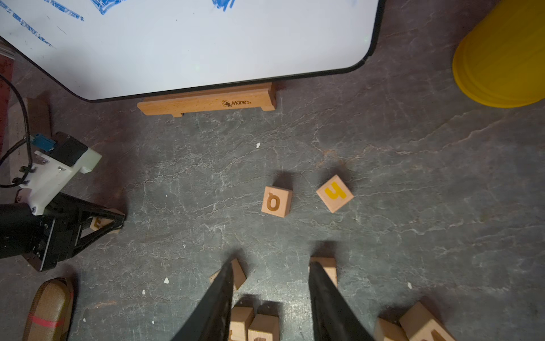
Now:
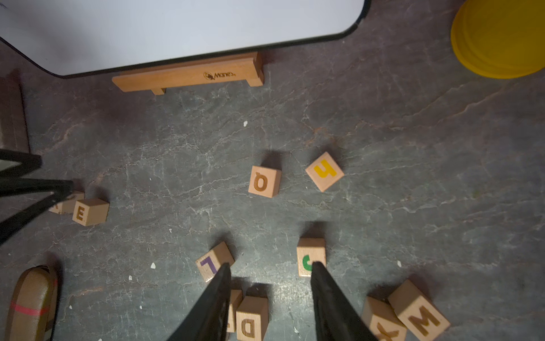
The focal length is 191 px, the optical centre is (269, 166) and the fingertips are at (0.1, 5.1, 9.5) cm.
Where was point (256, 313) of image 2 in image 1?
[268, 332]
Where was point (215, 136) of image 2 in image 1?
[229, 157]
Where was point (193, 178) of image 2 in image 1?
[207, 196]
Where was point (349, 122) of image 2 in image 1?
[357, 146]
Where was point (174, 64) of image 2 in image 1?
[194, 92]
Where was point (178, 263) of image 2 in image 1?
[191, 279]
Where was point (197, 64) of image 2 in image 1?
[216, 92]
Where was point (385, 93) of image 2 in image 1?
[391, 119]
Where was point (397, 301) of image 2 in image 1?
[409, 324]
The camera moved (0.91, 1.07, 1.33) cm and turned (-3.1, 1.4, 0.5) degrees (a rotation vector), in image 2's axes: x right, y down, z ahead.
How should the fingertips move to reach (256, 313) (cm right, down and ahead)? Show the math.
In image 1: (268, 332)
Lens distortion: small
With the camera's turn undone = (268, 332) rotated by (3.1, -1.4, -0.5) degrees = (265, 315)
Parallax in x = 265 - 256 = 9 px, too small to triangulate
Depth by eye: about 21.4 cm
Right of the camera: about -1.4 cm
Down from the camera: about 15.3 cm
Offset = (right, down, depth) - fingertips = (-1.4, 15.3, 21.4) - (0.1, 5.1, 9.5) = (-1.5, 10.2, 11.9) cm
Would the fingertips close on that exact spot? no
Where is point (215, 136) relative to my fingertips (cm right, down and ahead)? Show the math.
In image 1: (229, 157)
Lens distortion: small, but non-square pixels can throw off triangulation
Depth by eye: about 26.8 cm
Right of the camera: about -7.5 cm
Down from the camera: about -3.9 cm
Offset = (right, down, depth) - fingertips = (-7.5, -3.9, 26.8) - (0.1, 5.1, 9.5) = (-7.6, -9.0, 17.3) cm
Would the fingertips close on that exact spot? no
